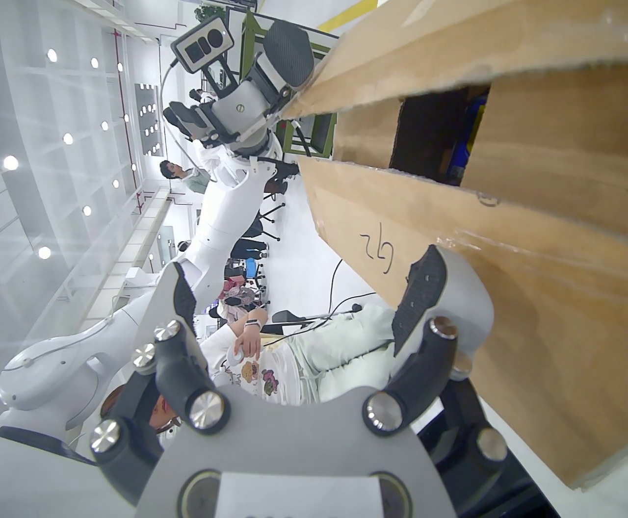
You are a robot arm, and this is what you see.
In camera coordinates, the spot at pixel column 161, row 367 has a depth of 3 inches.
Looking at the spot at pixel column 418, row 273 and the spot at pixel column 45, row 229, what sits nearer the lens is the spot at pixel column 418, row 273.
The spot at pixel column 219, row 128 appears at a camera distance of 10 inches.
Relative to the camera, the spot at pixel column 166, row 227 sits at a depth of 241 inches.
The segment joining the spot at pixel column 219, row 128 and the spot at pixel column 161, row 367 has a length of 10 inches.
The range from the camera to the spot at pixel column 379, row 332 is 29 inches.
